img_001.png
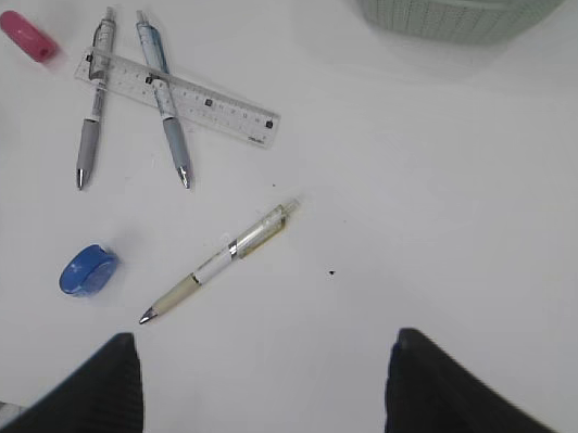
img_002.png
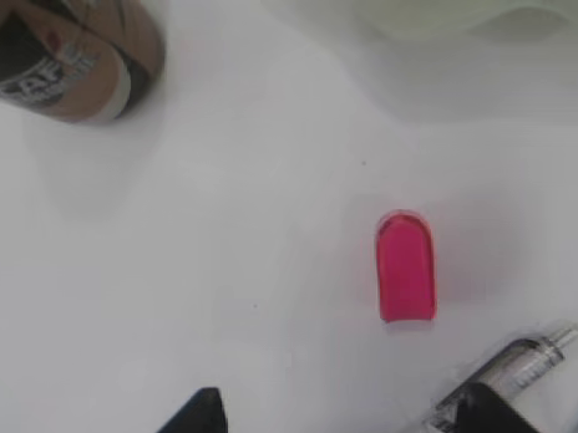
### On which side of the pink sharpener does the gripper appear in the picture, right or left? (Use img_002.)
Left.

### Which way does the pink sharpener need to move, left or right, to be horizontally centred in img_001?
Right.

